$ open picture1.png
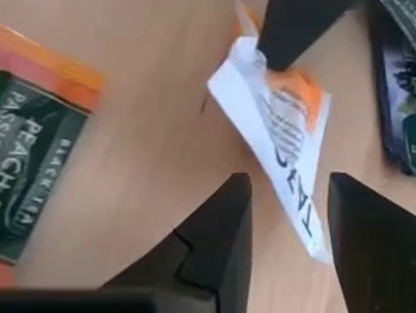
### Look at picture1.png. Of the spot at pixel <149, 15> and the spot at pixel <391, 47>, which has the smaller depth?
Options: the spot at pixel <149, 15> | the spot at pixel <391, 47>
the spot at pixel <149, 15>

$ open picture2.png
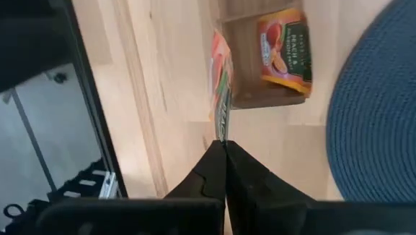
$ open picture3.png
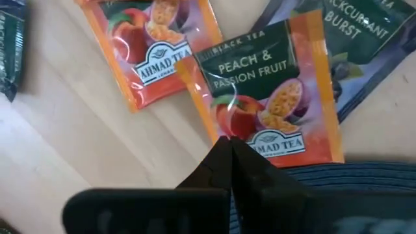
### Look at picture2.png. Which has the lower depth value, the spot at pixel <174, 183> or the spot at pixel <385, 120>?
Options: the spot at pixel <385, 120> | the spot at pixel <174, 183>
the spot at pixel <385, 120>

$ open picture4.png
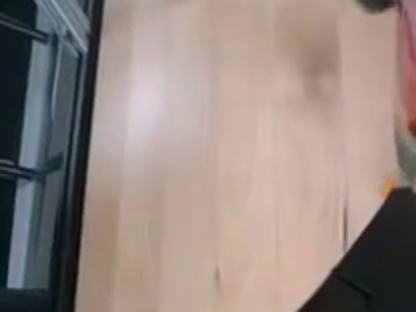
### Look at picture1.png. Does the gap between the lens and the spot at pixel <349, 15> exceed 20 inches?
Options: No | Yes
No

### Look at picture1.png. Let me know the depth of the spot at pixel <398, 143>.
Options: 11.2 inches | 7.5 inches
7.5 inches

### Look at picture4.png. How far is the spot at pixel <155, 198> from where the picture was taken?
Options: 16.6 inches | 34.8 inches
16.6 inches

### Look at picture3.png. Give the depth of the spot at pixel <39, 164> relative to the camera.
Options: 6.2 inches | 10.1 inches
6.2 inches

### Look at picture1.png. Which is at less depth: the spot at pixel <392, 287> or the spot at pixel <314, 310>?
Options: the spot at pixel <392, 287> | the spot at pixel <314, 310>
the spot at pixel <392, 287>

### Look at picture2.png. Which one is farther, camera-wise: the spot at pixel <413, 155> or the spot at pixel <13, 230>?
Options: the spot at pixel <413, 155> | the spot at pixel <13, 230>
the spot at pixel <13, 230>

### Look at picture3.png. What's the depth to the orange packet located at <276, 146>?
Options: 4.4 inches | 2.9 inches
4.4 inches

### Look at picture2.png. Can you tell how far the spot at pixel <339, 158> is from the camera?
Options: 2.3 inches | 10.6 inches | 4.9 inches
10.6 inches

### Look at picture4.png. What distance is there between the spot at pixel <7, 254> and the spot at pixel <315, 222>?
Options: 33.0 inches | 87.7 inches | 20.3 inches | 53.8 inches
87.7 inches

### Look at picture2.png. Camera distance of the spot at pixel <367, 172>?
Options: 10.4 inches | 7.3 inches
10.4 inches

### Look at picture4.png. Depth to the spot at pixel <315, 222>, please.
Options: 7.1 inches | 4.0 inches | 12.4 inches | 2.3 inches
12.4 inches

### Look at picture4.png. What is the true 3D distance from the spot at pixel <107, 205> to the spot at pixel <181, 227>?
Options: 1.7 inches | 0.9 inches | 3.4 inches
3.4 inches

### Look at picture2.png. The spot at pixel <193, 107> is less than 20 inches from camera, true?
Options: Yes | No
Yes

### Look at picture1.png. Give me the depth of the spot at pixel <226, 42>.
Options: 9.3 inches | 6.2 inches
6.2 inches

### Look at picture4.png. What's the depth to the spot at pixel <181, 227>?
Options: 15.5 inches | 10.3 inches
15.5 inches

